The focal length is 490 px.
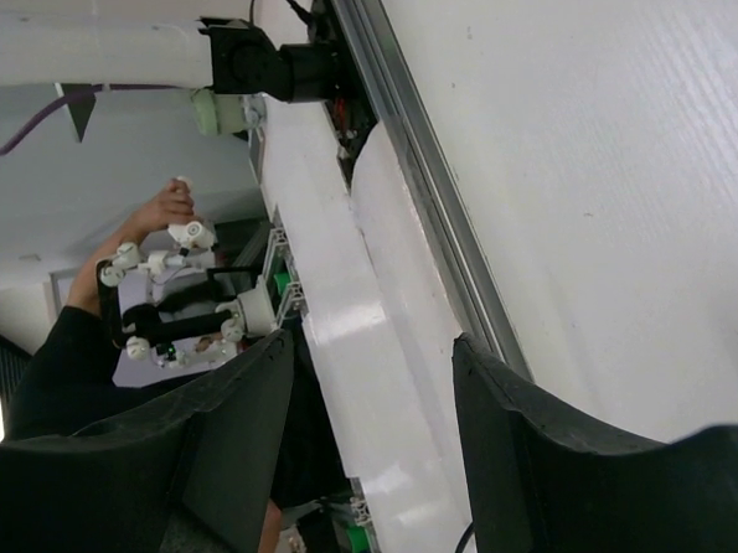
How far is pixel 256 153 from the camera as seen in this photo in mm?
1065

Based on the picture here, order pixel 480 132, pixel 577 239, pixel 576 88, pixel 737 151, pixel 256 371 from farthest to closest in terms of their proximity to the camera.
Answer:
pixel 480 132, pixel 577 239, pixel 576 88, pixel 737 151, pixel 256 371

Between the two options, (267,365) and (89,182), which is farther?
(89,182)

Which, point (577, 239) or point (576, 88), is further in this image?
point (577, 239)

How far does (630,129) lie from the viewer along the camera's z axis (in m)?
0.24

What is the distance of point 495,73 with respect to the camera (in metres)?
0.33

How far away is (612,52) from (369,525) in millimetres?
820

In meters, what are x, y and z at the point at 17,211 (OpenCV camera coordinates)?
(-1.773, -0.329, 2.518)

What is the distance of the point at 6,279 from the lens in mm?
2893

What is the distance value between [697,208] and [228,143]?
10.064ft

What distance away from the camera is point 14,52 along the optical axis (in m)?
0.41

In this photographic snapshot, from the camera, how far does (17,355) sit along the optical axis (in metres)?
3.19

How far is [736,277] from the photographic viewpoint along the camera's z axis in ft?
0.69

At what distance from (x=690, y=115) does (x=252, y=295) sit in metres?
1.04

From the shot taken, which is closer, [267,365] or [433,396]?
[267,365]

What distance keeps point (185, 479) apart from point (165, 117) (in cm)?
317.2

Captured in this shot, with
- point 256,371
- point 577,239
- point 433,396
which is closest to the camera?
point 256,371

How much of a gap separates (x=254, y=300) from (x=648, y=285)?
3.230 ft

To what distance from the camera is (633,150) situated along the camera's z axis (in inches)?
9.61

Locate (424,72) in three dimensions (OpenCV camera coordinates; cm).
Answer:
(4.8, -17.4, 41.3)

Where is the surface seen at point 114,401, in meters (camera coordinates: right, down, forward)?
(-0.468, 0.230, 0.910)

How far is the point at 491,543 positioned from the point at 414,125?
40.3cm

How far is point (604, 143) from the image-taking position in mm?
259
